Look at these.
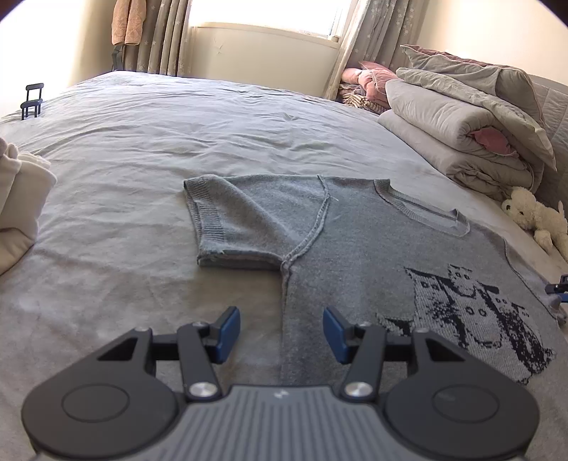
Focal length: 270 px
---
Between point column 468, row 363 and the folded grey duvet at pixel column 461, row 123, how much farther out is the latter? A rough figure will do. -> Roughly 49 cm.
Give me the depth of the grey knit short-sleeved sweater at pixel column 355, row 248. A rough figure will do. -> Roughly 25 cm.
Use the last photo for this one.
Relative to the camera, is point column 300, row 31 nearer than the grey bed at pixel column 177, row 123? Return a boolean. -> False
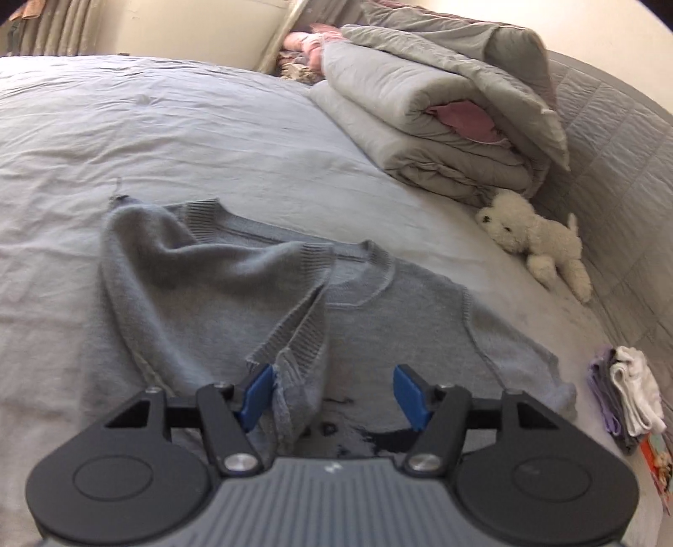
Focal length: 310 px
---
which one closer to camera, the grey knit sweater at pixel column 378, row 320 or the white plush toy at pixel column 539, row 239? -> The grey knit sweater.
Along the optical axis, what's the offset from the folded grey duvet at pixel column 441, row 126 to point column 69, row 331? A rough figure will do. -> Roughly -38 cm.
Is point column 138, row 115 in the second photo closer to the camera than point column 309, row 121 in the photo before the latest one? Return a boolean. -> True
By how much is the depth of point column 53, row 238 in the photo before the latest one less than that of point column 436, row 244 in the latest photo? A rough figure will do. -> 24 cm.
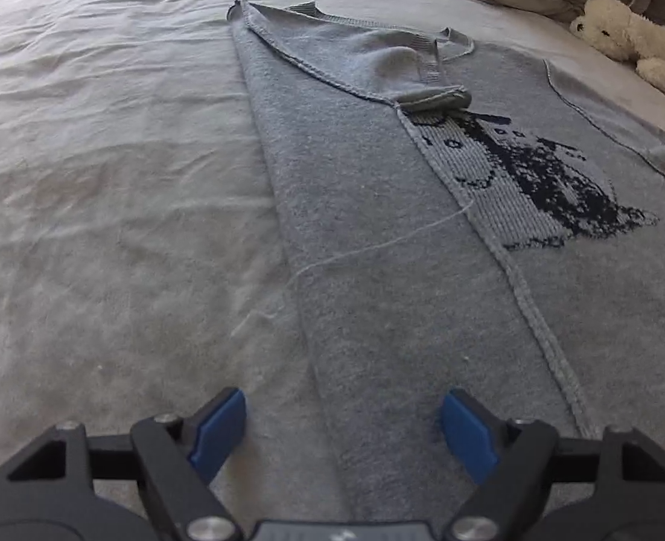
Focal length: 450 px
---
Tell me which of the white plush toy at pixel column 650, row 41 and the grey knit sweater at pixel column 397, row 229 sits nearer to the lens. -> The grey knit sweater.
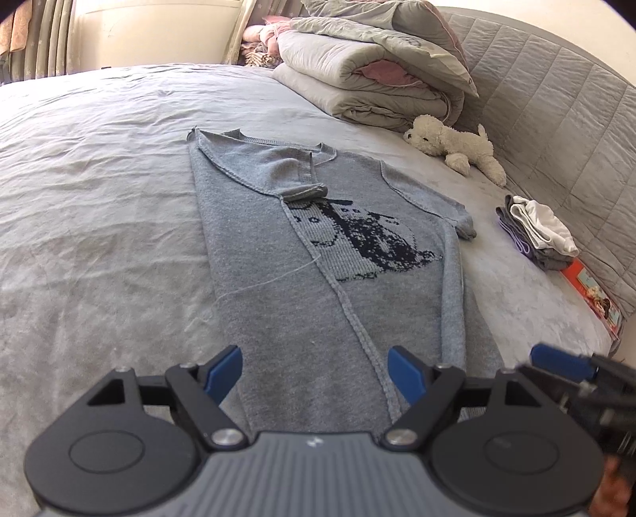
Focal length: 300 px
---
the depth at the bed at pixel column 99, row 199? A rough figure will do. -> Roughly 27 cm.
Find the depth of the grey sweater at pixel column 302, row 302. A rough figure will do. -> Roughly 24 cm.
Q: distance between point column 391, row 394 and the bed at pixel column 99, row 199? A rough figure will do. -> Roughly 35 cm.
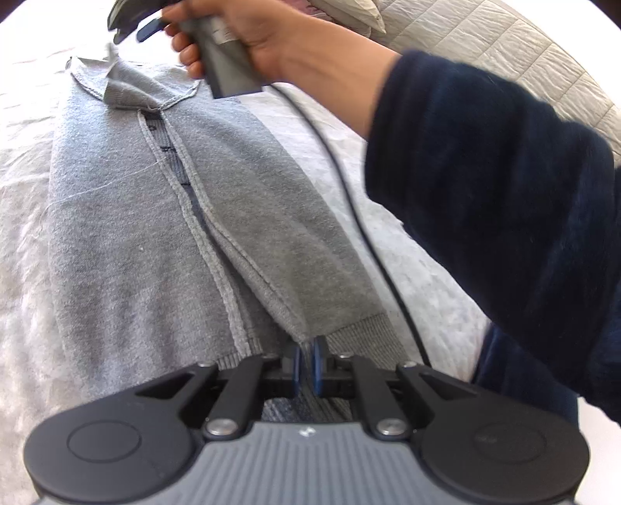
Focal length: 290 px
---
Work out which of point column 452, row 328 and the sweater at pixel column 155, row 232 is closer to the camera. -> The sweater at pixel column 155, row 232.
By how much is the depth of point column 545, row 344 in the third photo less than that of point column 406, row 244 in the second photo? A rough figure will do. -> 20 cm.
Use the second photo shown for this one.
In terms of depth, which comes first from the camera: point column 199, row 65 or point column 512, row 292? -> Point column 512, row 292.
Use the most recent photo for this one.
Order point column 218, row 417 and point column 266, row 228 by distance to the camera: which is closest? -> Point column 218, row 417.
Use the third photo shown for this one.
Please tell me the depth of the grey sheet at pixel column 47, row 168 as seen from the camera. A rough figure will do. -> Roughly 22 cm.
